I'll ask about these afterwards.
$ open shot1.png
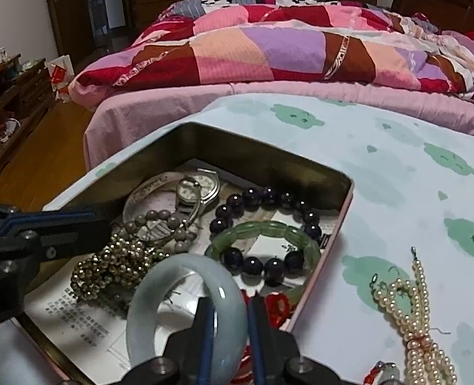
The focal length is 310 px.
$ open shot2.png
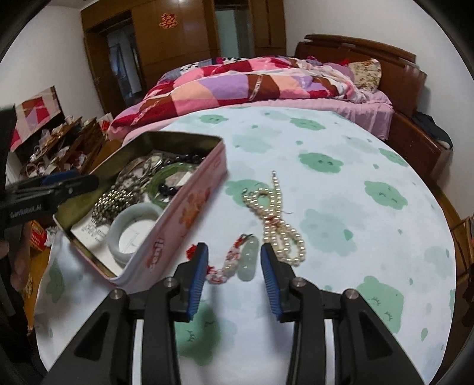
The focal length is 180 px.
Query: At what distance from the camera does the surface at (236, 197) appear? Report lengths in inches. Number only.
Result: 8.1
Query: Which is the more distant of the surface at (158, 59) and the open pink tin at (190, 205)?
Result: surface at (158, 59)
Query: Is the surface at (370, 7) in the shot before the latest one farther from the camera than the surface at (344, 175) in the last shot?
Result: Yes
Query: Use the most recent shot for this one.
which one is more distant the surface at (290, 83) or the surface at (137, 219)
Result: surface at (290, 83)
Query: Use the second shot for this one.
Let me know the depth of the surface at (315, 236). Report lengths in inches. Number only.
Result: 6.4
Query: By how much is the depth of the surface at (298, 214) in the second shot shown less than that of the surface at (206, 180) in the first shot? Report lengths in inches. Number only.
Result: 2.5
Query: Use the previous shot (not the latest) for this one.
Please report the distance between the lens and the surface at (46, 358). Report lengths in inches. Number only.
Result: 3.9
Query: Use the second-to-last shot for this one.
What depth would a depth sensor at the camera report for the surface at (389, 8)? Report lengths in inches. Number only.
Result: 90.2
